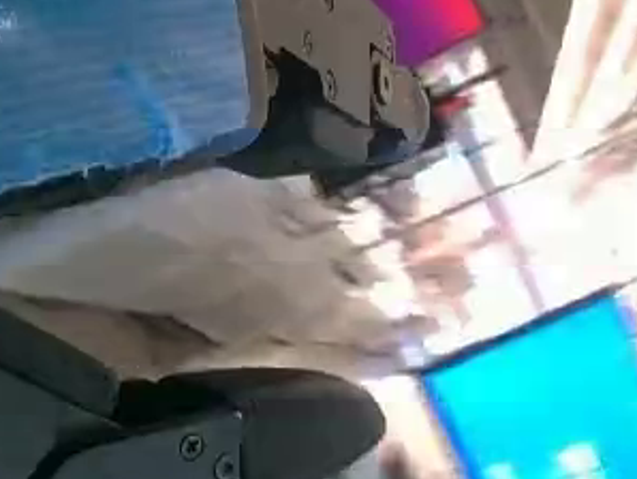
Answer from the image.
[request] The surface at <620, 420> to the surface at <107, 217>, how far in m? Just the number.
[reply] 1.17
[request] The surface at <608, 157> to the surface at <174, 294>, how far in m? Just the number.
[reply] 3.11
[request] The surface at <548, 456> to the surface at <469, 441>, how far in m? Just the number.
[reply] 0.12
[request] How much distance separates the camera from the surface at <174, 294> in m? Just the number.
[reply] 2.68
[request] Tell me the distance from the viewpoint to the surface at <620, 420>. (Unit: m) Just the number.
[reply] 1.26
